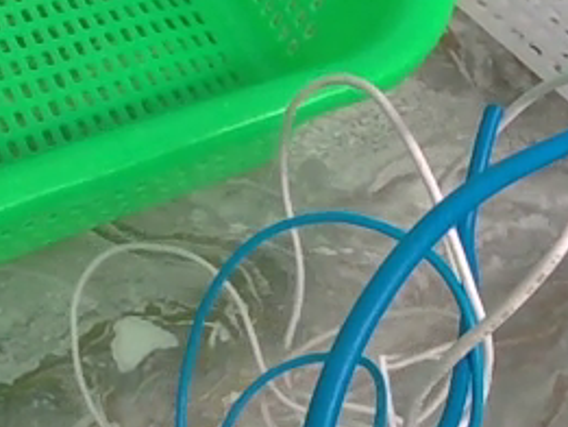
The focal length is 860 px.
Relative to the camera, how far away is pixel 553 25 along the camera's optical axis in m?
0.342

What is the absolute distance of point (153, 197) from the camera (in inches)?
11.43

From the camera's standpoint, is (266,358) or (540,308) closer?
(266,358)

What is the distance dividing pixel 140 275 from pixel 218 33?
0.115m

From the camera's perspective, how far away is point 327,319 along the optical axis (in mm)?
306

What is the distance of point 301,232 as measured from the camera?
322mm

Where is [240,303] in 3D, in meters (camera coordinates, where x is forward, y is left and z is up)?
(0.301, 0.015, -0.031)

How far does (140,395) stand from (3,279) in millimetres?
62

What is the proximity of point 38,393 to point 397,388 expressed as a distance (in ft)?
0.392

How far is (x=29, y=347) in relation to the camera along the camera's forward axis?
0.281 m

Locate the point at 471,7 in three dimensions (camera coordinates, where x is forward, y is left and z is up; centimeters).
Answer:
(37.9, -8.4, 9.2)

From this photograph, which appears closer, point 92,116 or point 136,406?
point 136,406

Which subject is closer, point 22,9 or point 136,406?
point 136,406

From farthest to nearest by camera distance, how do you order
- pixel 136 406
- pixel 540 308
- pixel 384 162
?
pixel 384 162, pixel 540 308, pixel 136 406

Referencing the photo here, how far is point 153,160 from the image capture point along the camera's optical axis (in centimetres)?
21.2

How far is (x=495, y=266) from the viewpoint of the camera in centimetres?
33.1

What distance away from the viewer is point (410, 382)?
300mm

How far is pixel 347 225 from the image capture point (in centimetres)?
32.6

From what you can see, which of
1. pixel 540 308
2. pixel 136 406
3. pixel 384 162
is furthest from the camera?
pixel 384 162

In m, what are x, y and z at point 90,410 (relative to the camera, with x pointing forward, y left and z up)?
(0.274, 0.062, -0.063)

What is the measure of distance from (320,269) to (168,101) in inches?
3.52

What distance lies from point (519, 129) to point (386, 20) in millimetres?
129
